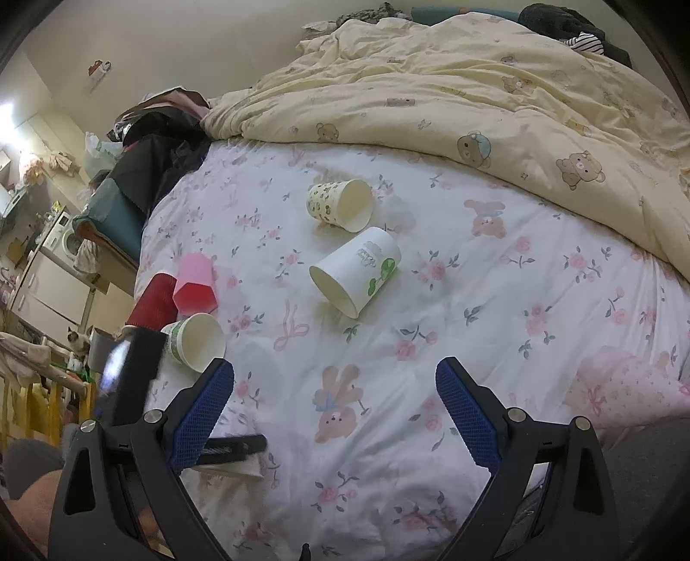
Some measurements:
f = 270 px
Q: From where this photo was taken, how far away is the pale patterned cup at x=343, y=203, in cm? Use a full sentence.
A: The pale patterned cup at x=343, y=203 lies at roughly 31.4 cm from the camera.
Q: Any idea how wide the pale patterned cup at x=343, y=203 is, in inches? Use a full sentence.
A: The breadth of the pale patterned cup at x=343, y=203 is about 2.3 in.
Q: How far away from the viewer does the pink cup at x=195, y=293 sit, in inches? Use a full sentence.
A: The depth of the pink cup at x=195, y=293 is 13.1 in.
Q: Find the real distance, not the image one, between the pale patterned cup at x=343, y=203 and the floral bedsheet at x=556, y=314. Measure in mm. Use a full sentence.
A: The distance separating the pale patterned cup at x=343, y=203 and the floral bedsheet at x=556, y=314 is roughly 270 mm.
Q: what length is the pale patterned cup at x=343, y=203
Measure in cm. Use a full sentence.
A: The longest measurement of the pale patterned cup at x=343, y=203 is around 9.0 cm.
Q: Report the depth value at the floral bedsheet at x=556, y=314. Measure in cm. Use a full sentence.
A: The floral bedsheet at x=556, y=314 is at a depth of 18.5 cm.
